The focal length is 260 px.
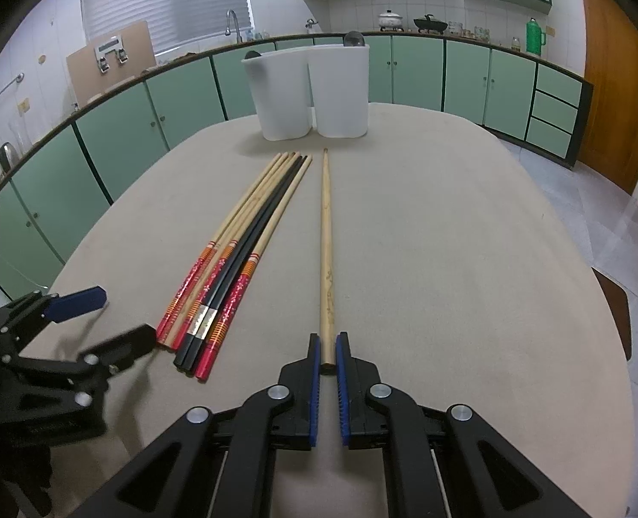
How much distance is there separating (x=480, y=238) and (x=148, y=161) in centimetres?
157.4

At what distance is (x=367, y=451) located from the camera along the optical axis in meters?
0.09

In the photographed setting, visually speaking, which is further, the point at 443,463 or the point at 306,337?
the point at 306,337

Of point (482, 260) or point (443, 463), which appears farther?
point (482, 260)

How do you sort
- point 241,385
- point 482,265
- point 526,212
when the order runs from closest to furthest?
point 241,385 < point 482,265 < point 526,212

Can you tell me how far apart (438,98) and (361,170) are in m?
2.16

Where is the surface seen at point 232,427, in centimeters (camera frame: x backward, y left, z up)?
(-6.3, 2.6, -4.9)

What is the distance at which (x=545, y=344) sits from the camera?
9.9cm

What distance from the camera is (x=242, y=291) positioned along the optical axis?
0.500ft

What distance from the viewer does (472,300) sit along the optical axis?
12.9 cm

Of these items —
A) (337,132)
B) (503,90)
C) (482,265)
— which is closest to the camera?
(482,265)

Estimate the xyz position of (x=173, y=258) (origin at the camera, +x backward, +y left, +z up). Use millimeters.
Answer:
(-186, 116, 2)

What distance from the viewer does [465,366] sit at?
10.4cm

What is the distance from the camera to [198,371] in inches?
4.57

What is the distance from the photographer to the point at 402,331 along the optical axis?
0.12 meters

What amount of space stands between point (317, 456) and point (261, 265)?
0.12 m

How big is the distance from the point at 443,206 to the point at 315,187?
109 mm

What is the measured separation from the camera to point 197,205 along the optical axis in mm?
237

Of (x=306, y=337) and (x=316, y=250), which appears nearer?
(x=306, y=337)

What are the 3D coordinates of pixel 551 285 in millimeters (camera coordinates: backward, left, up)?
(-124, -156, -15)

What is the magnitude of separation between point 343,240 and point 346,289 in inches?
1.59

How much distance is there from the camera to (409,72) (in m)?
1.71

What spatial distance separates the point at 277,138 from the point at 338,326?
0.923 ft
